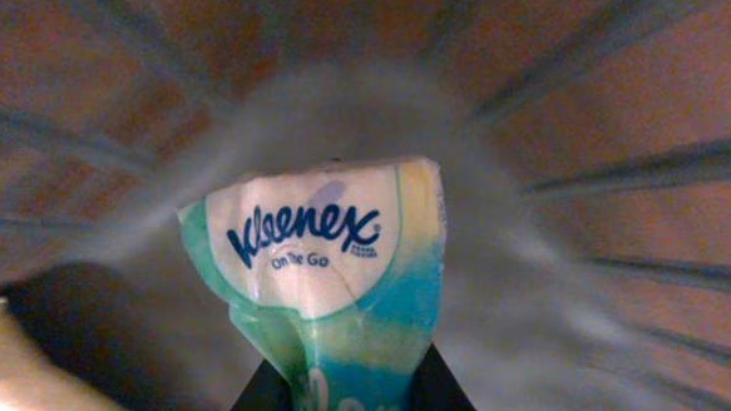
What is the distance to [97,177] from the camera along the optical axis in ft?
0.461

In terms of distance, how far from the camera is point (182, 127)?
5.67 inches

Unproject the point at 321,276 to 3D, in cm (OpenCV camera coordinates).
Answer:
(-0.8, 1.2, 6.9)

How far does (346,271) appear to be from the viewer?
69mm

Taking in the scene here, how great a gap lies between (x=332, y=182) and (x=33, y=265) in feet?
0.412

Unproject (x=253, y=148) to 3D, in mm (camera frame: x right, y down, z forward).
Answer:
(-42, -21, 152)

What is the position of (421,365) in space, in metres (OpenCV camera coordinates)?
(0.011, 0.030, 0.077)

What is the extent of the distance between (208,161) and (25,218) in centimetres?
6.0

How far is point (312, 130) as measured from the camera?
0.496 feet

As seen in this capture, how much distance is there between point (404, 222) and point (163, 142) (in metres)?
0.112

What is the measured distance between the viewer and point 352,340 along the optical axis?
0.069 m

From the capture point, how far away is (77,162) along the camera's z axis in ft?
0.451

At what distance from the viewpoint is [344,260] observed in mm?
70

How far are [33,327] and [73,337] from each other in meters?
0.013

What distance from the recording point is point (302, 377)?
0.227 ft

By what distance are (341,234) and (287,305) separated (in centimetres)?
1.5

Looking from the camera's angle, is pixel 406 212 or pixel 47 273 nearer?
pixel 406 212

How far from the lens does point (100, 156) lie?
0.457ft

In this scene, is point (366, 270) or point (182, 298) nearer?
point (366, 270)

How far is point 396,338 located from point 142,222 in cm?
12.0
